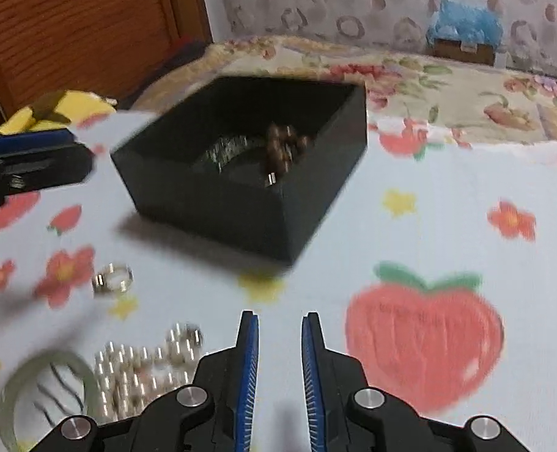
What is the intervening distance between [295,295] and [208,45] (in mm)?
1357

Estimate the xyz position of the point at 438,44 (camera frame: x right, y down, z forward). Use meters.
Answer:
(0.752, -0.864, 1.518)

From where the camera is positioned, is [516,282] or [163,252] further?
[163,252]

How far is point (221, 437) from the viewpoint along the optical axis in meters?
0.069

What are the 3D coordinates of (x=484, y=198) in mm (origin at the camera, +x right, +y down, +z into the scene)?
(137, -19, 224)

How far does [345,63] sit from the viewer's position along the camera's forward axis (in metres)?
1.185

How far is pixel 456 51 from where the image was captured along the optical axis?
4.854 ft

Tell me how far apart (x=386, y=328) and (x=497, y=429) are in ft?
0.361

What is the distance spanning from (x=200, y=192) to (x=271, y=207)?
45mm

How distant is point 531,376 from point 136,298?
0.216 meters

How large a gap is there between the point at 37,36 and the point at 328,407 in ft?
3.543

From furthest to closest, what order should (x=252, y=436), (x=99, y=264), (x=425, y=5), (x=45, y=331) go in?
(x=425, y=5) → (x=99, y=264) → (x=45, y=331) → (x=252, y=436)

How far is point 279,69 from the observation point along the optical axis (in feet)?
3.917

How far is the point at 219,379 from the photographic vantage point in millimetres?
86

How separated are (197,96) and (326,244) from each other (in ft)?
0.522

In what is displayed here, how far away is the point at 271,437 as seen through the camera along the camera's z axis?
14.1 cm

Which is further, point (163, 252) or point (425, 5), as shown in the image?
point (425, 5)

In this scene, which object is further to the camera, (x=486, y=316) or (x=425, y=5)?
(x=425, y=5)

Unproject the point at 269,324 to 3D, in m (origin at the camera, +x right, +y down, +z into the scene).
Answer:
(-0.005, 0.049, 0.185)

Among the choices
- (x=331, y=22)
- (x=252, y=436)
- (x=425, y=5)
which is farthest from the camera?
(x=331, y=22)

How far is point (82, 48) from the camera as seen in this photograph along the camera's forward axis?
89.7 cm

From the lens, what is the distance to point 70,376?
173mm

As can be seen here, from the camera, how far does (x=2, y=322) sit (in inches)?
8.16
